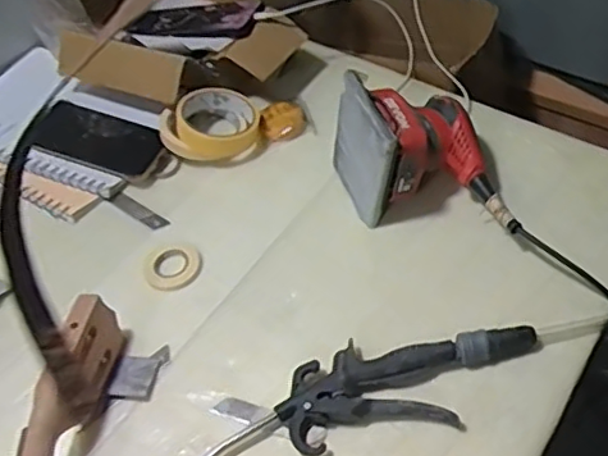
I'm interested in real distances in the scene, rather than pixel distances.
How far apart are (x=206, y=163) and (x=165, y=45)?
14.2 centimetres

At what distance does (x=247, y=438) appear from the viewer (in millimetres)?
622

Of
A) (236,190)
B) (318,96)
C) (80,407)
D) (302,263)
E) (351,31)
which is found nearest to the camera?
(80,407)

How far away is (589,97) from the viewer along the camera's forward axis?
101.4 cm

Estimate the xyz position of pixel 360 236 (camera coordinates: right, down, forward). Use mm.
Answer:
(60, 9, 743)

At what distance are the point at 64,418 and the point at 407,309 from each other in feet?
1.029

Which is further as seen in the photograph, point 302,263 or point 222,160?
point 222,160

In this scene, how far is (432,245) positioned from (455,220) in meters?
0.039

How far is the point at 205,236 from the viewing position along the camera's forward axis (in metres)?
0.776

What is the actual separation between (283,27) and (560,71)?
0.449m

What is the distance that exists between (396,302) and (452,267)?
73 mm

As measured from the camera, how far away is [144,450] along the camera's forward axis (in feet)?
2.106

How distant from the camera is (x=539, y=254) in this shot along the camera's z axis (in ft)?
2.257

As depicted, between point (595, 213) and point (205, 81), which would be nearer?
point (595, 213)

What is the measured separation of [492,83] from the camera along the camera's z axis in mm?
1023

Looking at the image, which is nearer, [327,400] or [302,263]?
[327,400]

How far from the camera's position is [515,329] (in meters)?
0.625

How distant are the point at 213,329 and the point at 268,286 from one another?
0.066 m

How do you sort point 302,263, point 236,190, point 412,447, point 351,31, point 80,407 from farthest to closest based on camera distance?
1. point 351,31
2. point 236,190
3. point 302,263
4. point 80,407
5. point 412,447

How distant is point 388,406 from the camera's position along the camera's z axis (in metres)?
0.609

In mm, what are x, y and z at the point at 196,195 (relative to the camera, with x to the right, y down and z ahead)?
(-116, -36, 824)

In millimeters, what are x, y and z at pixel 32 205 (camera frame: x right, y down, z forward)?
(-290, -24, 836)

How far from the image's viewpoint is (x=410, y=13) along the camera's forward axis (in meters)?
0.922
